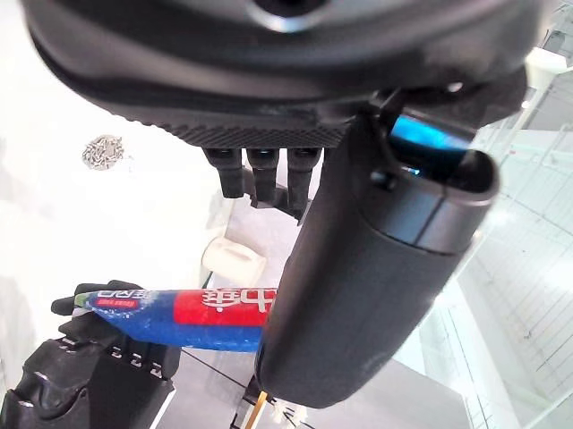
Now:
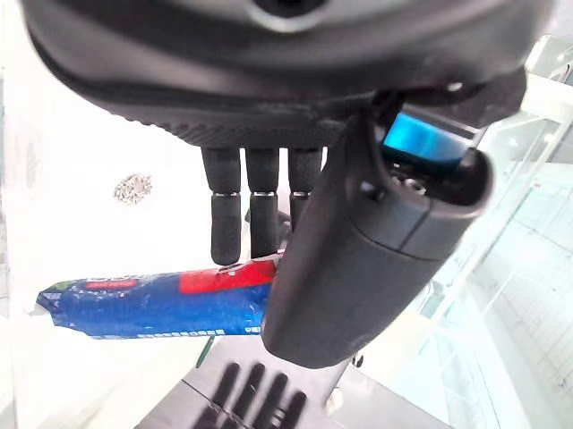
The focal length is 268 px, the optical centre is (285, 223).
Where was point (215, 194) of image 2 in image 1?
moved
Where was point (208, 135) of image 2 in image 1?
on the gripper
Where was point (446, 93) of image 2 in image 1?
on the gripper
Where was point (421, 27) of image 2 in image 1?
on the gripper
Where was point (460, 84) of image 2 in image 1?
on the gripper
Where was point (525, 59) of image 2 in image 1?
on the gripper
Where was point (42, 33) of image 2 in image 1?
on the gripper
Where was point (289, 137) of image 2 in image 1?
on the gripper
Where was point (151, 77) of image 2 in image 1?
on the gripper
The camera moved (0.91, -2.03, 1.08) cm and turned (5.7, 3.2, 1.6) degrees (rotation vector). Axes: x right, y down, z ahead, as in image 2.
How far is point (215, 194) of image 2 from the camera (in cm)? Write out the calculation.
In image 1: it moved, so can't triangulate
Estimated depth ≈ 4.6 cm
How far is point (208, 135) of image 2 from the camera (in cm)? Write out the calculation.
In image 1: it moves with the camera, so can't triangulate
Estimated depth ≈ 4.8 cm
